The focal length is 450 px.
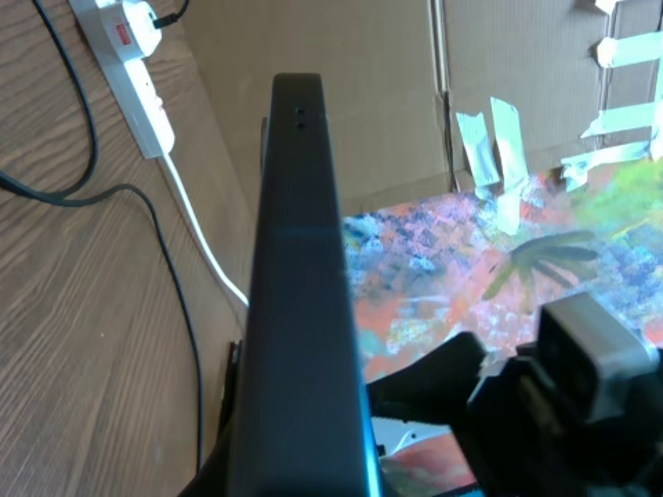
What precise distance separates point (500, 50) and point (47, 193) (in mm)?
834

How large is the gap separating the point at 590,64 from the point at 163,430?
3.159 feet

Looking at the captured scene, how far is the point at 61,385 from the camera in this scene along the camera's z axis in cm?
27.2

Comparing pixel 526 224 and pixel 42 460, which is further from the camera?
pixel 526 224

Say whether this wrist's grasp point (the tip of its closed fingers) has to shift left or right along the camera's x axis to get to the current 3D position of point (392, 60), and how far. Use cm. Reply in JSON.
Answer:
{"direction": "right", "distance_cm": 12.2}

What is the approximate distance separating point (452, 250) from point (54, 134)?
920mm

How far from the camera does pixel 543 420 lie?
238mm

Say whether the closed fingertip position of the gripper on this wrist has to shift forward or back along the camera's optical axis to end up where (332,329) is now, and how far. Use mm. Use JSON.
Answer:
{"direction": "back", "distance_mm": 27}

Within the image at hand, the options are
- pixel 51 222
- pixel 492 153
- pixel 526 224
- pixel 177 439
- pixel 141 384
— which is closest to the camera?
pixel 177 439

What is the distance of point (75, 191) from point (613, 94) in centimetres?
99.3

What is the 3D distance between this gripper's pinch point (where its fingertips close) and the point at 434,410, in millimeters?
209

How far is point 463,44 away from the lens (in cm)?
85.1

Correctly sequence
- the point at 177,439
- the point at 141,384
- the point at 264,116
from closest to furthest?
the point at 177,439
the point at 141,384
the point at 264,116

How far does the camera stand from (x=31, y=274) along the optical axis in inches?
10.54

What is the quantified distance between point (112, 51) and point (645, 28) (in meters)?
0.936

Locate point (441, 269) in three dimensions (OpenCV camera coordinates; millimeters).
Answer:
(267, 52, 1122)

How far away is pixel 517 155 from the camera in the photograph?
973 mm

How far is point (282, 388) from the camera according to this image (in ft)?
0.198

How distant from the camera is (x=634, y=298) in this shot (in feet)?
3.847

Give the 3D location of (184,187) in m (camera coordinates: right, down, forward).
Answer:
(-0.196, -0.082, 0.586)

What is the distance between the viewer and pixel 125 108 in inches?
17.50

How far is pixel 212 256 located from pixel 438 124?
565mm

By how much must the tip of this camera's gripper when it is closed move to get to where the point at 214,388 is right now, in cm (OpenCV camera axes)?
(-13.3, 13.5, 43.6)

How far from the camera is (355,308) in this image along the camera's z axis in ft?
3.839

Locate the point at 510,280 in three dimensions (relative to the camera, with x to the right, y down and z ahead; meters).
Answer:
(0.441, 0.080, 1.141)

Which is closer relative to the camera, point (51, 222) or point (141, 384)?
point (51, 222)
